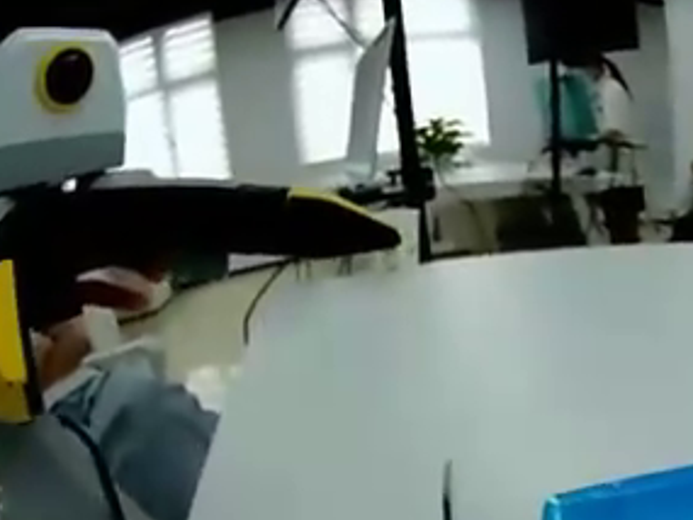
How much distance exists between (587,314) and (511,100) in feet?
13.520

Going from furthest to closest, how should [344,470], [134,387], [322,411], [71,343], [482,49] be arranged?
1. [482,49]
2. [71,343]
3. [134,387]
4. [322,411]
5. [344,470]

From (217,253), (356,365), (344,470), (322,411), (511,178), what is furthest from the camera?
(511,178)

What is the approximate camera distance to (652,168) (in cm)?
393.4

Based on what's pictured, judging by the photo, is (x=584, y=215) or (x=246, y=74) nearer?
(x=584, y=215)

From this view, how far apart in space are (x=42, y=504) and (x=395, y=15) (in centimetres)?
81.5

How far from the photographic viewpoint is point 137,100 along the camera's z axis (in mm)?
4057

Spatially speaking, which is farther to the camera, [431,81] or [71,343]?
[431,81]

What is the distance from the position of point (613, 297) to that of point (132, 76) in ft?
14.720

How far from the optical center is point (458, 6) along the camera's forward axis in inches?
155.98

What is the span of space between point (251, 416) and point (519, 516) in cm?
20.7

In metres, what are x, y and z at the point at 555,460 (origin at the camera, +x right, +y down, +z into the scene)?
(0.107, 0.101, 0.233)

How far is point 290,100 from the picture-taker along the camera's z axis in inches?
161.61

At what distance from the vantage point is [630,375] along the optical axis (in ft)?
1.011

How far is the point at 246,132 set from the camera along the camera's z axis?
4.142m

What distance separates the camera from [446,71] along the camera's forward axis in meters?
4.068

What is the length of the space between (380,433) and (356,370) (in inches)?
3.86

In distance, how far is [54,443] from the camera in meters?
0.206

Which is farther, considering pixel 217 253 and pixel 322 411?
pixel 322 411

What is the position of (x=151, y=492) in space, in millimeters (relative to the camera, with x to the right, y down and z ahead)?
(-298, 310, 656)

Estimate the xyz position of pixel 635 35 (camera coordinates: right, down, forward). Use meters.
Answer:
(0.877, -0.834, 1.422)

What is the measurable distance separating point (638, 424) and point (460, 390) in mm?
121

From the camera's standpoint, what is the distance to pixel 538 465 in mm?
232
